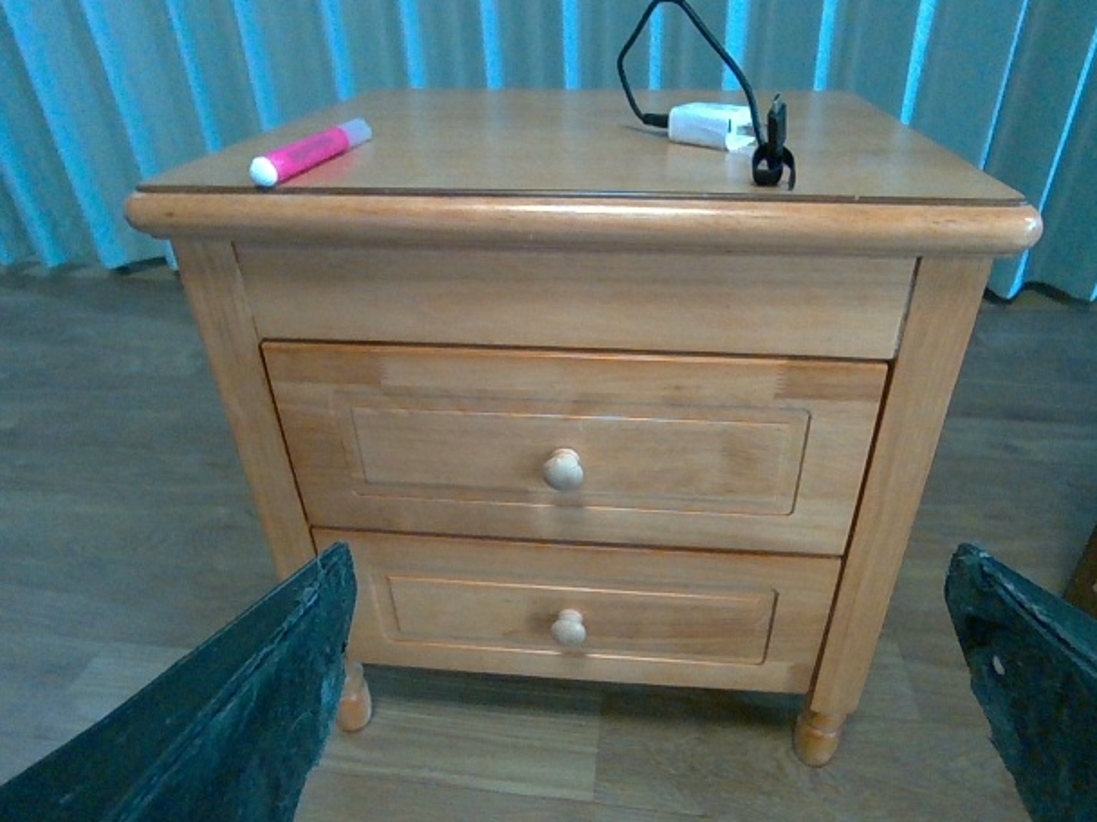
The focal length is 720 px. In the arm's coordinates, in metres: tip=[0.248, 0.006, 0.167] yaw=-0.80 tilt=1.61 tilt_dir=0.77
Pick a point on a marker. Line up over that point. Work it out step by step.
Marker: pixel (282, 164)
Where the gripper would land: below the image
Error right in the image ≈ -0.169 m
Error up in the image ≈ 0.320 m
Image right, in the arm's axes = (cos(yaw), sin(yaw)) = (cos(-0.80), sin(-0.80)) = (0.697, -0.717)
Image up, in the arm's axes = (-sin(yaw), cos(yaw)) = (0.717, 0.697)
Move = error right × image right + error up × image up = -0.169 × (0.697, -0.717) + 0.320 × (0.717, 0.697) = (0.112, 0.344) m
Target = tip + move = (0.248, 0.006) + (0.112, 0.344) = (0.360, 0.350) m
Length of the move = √(0.112² + 0.344²) = 0.362 m
Lined up before the move (within 0.02 m)? 0.362 ≥ 0.02, so no
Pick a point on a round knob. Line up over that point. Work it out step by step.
Round knob: pixel (563, 473)
Where the gripper would land: below the image
Error right in the image ≈ -0.023 m
Error up in the image ≈ 0.292 m
Image right, in the arm's axes = (cos(yaw), sin(yaw)) = (cos(-0.80), sin(-0.80)) = (0.697, -0.717)
Image up, in the arm's axes = (-sin(yaw), cos(yaw)) = (0.717, 0.697)
Move = error right × image right + error up × image up = -0.023 × (0.697, -0.717) + 0.292 × (0.717, 0.697) = (0.193, 0.220) m
Target = tip + move = (0.248, 0.006) + (0.193, 0.220) = (0.441, 0.226) m
Length of the move = √(0.193² + 0.220²) = 0.293 m
Lined up before the move (within 0.02 m)? 0.293 ≥ 0.02, so no
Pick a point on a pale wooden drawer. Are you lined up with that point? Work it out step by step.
Pale wooden drawer: pixel (479, 296)
Where the gripper would land: below the image
Error right in the image ≈ -0.067 m
Error up in the image ≈ 0.303 m
Image right, in the arm's axes = (cos(yaw), sin(yaw)) = (cos(-0.80), sin(-0.80)) = (0.697, -0.717)
Image up, in the arm's axes = (-sin(yaw), cos(yaw)) = (0.717, 0.697)
Move = error right × image right + error up × image up = -0.067 × (0.697, -0.717) + 0.303 × (0.717, 0.697) = (0.171, 0.259) m
Target = tip + move = (0.248, 0.006) + (0.171, 0.259) = (0.419, 0.265) m
Length of the move = √(0.171² + 0.259²) = 0.310 m
Lined up (within 0.02 m)? 0.310 ≥ 0.02, so no
